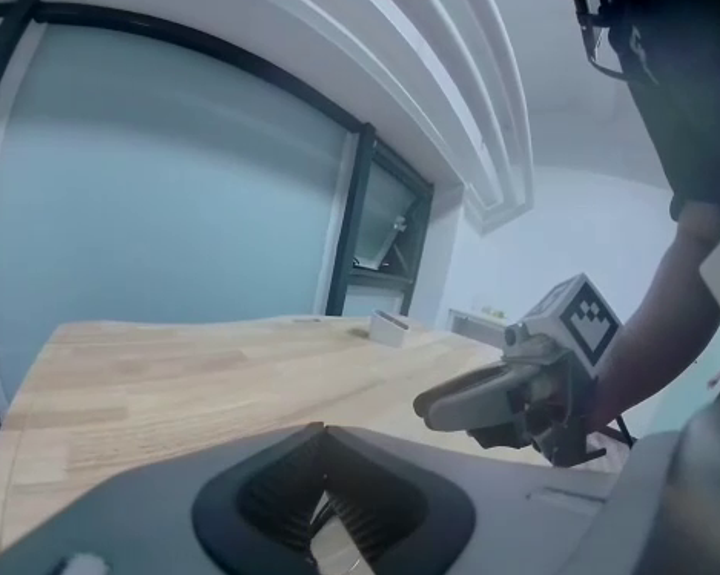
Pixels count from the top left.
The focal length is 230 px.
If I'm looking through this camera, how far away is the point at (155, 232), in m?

about 0.662 m

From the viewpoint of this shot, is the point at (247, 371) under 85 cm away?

yes

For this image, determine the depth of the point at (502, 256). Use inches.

about 100.3 in

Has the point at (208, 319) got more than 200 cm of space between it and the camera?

no

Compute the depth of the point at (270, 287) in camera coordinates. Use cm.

about 112.3 cm

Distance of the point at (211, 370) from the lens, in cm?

about 32.2 cm

